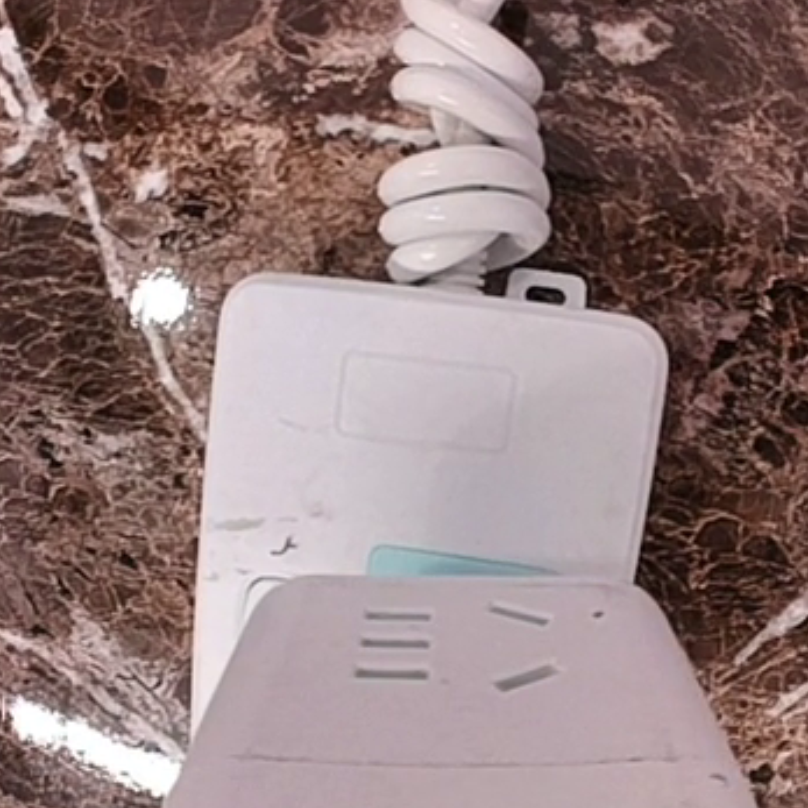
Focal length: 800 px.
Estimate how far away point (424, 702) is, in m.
0.08
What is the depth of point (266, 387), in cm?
13.5
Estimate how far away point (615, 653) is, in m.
0.09
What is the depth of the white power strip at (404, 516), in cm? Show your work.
Actual size ~ 7.6 cm
Opposite edges: (204, 497), (640, 539)
Size in pixels = sqrt((640 - 204)**2 + (539 - 497)**2) = 438 px
Distance from the camera = focal length * actual size / size in pixels = 800 * 7.6 / 438 = 13.9 cm
